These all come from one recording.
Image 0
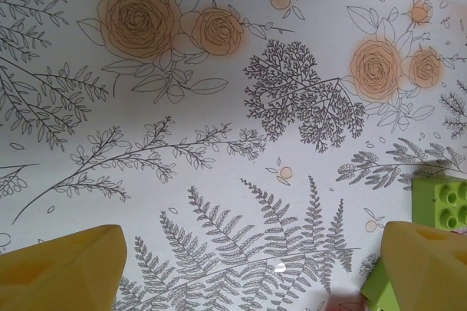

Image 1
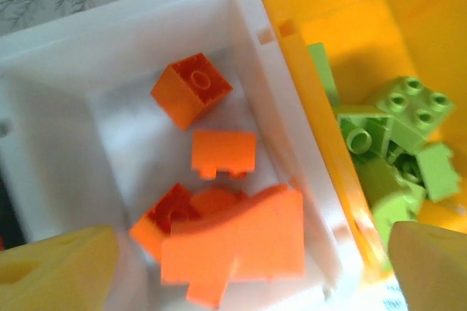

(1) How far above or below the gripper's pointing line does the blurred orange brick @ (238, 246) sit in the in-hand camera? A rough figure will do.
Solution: 33 mm down
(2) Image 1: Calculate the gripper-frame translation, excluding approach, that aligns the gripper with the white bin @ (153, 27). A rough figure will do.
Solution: 45 mm to the left / 53 mm up
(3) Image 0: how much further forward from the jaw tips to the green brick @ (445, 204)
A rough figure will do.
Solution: 82 mm
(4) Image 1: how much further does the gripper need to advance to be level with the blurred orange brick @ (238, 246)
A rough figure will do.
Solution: 26 mm
